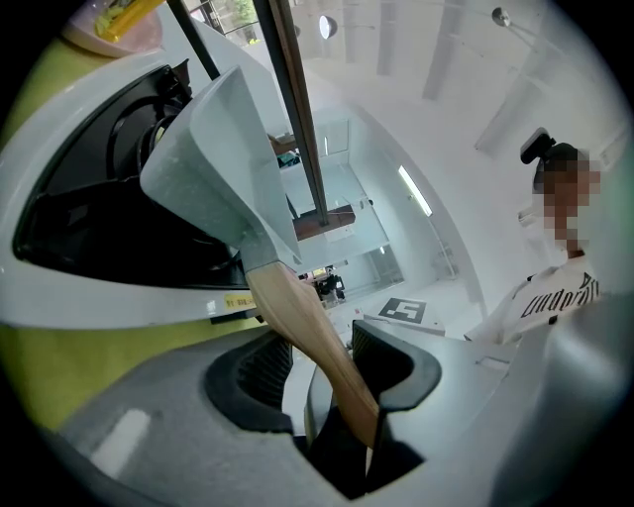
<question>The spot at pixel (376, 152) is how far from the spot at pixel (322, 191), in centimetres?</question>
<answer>about 371.8 cm</answer>
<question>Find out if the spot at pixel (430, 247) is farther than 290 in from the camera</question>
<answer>nope</answer>
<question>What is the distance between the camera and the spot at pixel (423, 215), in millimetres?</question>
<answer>about 3027 mm</answer>
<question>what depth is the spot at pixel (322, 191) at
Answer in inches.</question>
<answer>about 35.7 in</answer>
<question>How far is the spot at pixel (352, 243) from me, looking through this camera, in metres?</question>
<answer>about 3.414 m</answer>
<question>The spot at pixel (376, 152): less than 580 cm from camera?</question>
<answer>yep</answer>
